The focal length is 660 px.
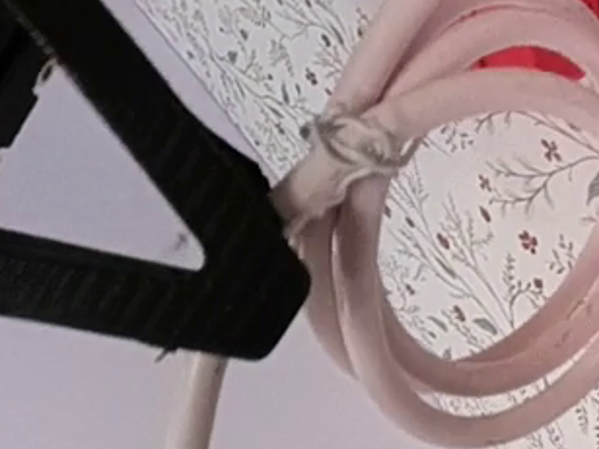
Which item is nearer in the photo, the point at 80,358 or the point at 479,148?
the point at 479,148

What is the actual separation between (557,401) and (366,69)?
0.274ft

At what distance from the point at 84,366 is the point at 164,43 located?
1.403 ft

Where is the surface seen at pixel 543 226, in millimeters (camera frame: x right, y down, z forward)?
(146, -1, 380)

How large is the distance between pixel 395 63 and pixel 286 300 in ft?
0.136

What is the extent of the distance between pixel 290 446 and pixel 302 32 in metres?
0.405

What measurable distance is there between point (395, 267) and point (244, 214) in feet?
1.742

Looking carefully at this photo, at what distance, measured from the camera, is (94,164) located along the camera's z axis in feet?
2.487

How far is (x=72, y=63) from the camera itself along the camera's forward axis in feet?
0.256

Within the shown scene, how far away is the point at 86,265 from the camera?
0.083 m

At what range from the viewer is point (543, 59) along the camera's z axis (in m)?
0.200

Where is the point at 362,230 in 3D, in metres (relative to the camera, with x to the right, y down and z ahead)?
(0.010, 0.001, 0.106)

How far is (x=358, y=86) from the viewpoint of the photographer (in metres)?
0.102

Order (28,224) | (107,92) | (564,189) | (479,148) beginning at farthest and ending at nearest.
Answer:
(28,224), (479,148), (564,189), (107,92)

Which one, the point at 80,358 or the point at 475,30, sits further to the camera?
the point at 80,358

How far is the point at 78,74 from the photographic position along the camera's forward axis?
0.078m

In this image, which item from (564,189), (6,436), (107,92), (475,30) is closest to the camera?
(107,92)

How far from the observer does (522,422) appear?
0.442ft

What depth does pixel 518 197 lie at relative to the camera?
1.280 feet

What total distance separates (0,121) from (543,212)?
33.4 centimetres

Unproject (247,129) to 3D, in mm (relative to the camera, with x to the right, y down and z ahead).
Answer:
(-58, -110, 759)

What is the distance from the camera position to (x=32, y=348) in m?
0.668
